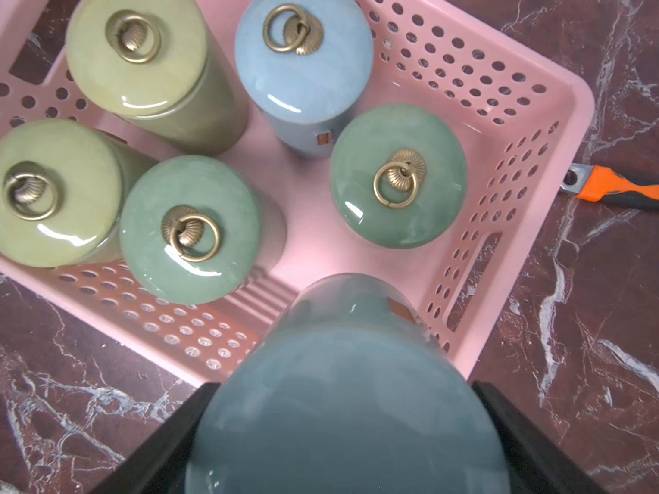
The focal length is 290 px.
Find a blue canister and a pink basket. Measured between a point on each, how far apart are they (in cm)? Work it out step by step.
Blue canister: at (304, 35), depth ≈ 15.3 cm
Pink basket: at (513, 103), depth ≈ 20.8 cm
Offset in the image plane ≈ 14.3 cm
Depth offset = 20.8 - 15.3 = 5.5 cm
Total distance = √(offset in the image plane² + depth offset²) = √(14.3² + 5.5²) = 15.3 cm
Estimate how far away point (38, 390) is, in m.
0.24
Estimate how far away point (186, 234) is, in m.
0.15
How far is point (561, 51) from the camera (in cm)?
26.0
